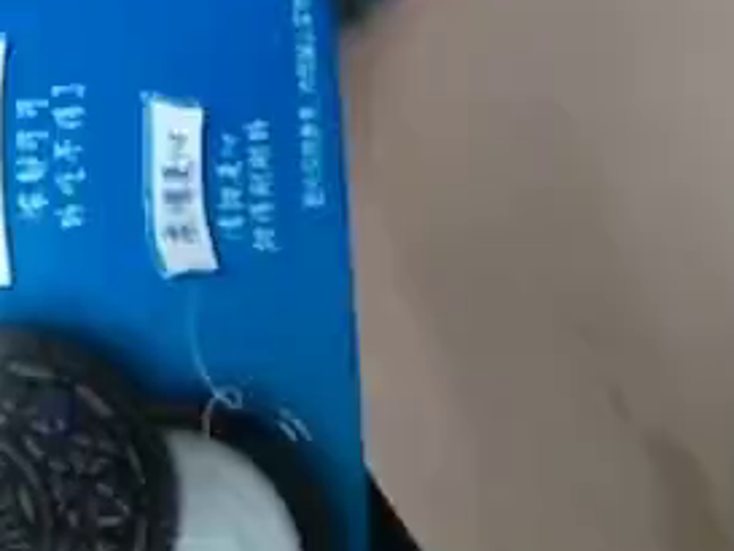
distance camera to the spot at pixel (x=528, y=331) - 43 cm
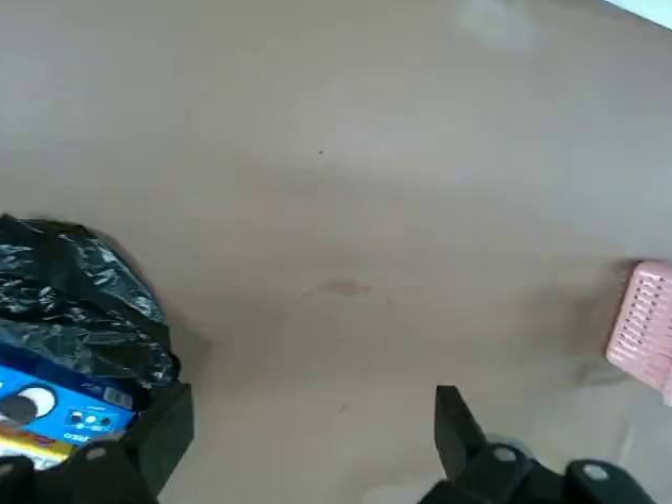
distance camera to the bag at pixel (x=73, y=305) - 39 cm
